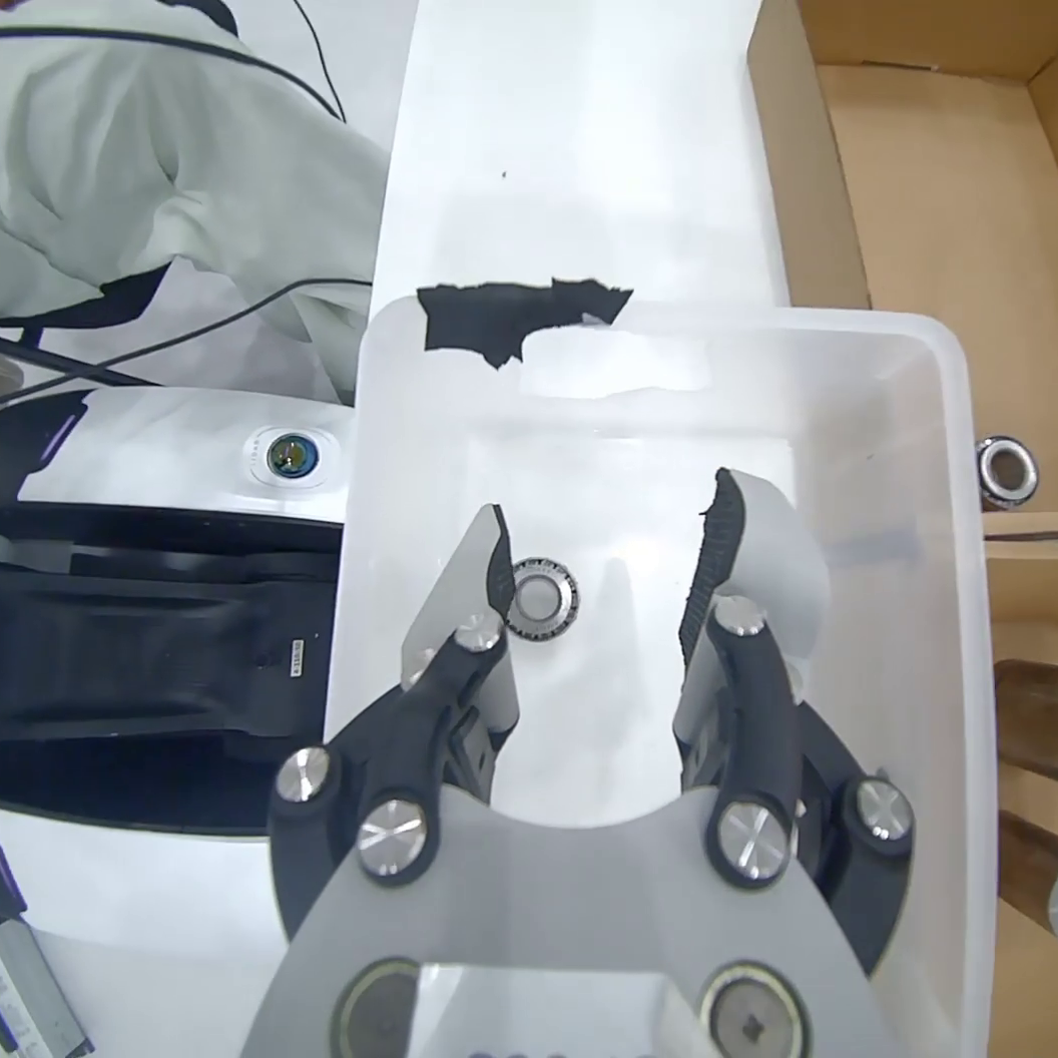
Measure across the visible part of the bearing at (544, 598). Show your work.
Real size ≈ 3.7 cm
Edges: (539, 640), (549, 559)
Size in pixels = √((549 − 539)² + (640 − 559)²) = 82 px
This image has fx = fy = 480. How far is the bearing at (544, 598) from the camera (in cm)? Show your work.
Distance from the camera = focal length × real size / size in pixels = 480 × 3.7 / 82 = 21.7 cm
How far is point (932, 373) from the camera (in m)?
0.154
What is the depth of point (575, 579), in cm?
23.3
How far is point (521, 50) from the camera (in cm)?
28.4
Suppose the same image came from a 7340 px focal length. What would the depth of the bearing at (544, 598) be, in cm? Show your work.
Distance from the camera = focal length × real size / size in pixels = 7340 × 3.7 / 82 = 331.2 cm
